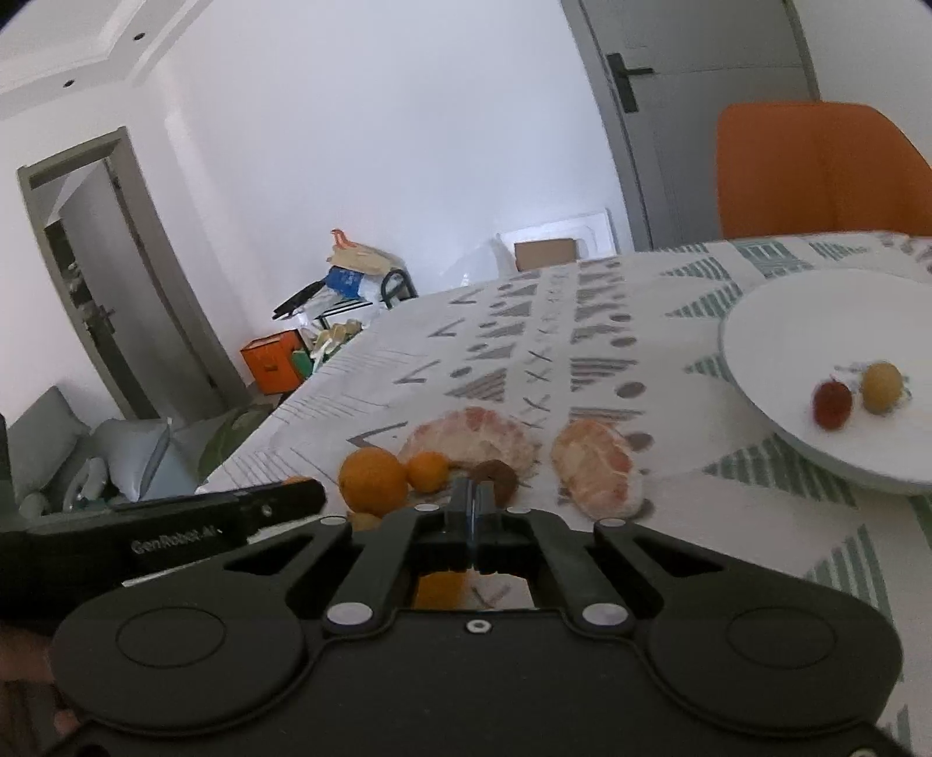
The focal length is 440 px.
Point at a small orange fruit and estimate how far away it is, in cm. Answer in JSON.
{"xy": [373, 482], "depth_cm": 22.4}
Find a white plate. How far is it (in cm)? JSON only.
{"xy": [787, 338], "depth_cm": 21.9}
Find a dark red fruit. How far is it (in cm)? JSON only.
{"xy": [833, 400], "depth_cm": 16.1}
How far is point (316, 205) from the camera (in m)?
1.889
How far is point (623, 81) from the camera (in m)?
1.209
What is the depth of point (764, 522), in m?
0.151
